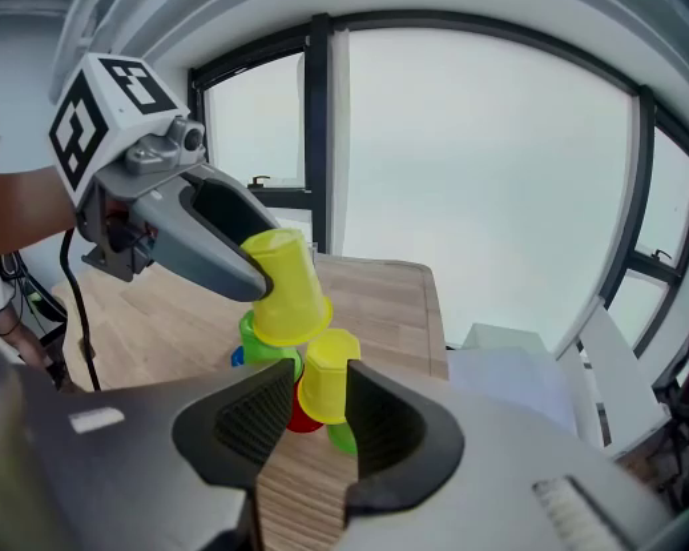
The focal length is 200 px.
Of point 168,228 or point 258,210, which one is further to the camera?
point 258,210

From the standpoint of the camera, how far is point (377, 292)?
0.529 meters

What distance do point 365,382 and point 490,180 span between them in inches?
39.57

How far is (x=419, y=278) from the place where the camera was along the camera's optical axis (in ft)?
1.966

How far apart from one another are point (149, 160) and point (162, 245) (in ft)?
0.184

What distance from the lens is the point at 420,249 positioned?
973mm

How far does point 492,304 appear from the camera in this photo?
975 mm

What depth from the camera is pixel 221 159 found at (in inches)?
41.63

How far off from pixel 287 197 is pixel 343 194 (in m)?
0.298

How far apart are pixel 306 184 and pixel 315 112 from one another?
0.333 metres

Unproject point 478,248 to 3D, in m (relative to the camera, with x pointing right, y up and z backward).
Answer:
(0.644, 0.122, -0.881)

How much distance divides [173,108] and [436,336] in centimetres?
50.2

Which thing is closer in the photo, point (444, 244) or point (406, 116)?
point (406, 116)

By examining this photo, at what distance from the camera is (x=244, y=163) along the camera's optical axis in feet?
3.386

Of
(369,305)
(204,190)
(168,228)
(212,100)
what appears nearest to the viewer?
(168,228)

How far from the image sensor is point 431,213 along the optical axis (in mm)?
880

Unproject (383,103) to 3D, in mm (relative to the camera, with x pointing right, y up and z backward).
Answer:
(192, 749, -706)

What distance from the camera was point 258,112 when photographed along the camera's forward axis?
2.777 ft

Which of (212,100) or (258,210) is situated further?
(212,100)

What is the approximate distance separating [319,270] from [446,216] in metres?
0.653

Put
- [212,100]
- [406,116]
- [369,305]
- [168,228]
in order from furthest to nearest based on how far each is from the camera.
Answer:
1. [212,100]
2. [406,116]
3. [369,305]
4. [168,228]

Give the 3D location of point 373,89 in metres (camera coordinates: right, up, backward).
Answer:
(0.150, 0.815, -0.686)

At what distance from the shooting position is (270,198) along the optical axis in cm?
102.4
